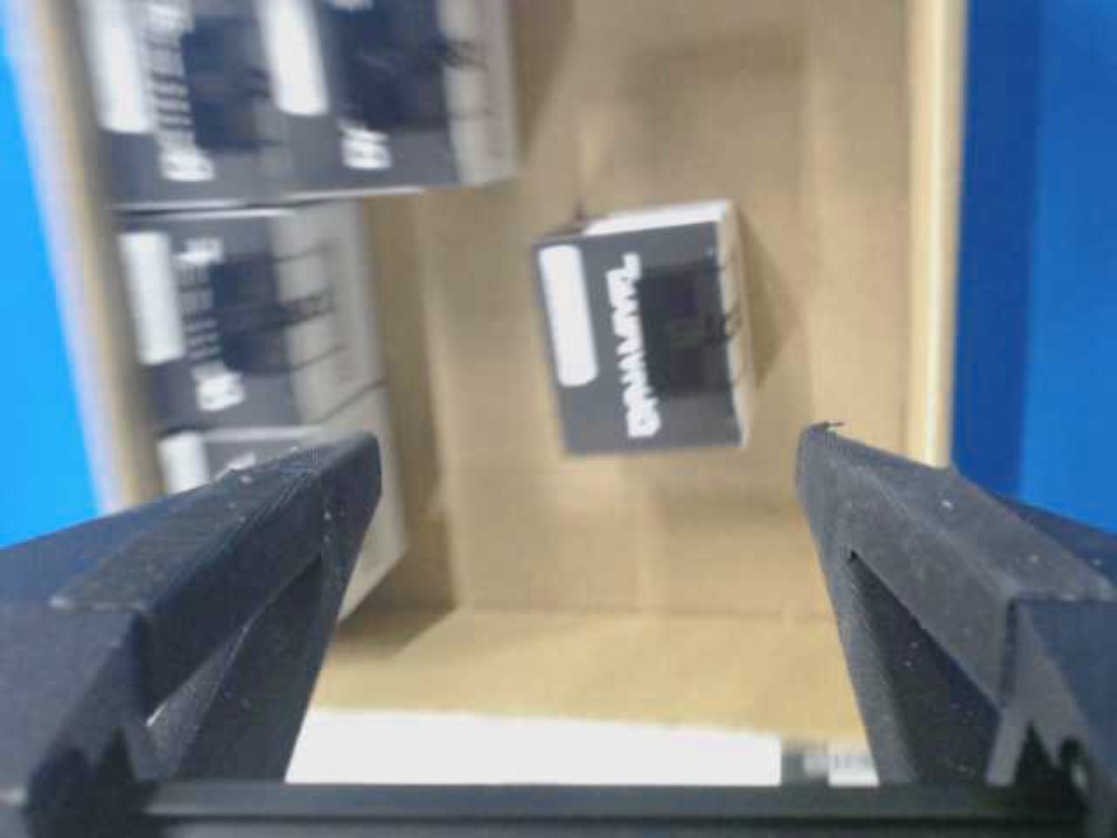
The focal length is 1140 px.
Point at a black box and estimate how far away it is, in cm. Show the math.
Pixel: (231, 103)
Endpoints: (95, 104), (512, 104)
Size in the image = 512 - 95 = 417 px
Real size ≈ 11.1 cm
Depth = focal length × real size / size in the image = 1140 × 11.1 / 417 = 30.3 cm
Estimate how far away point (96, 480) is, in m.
0.401
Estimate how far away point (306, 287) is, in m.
0.311
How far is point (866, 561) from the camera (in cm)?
12.8
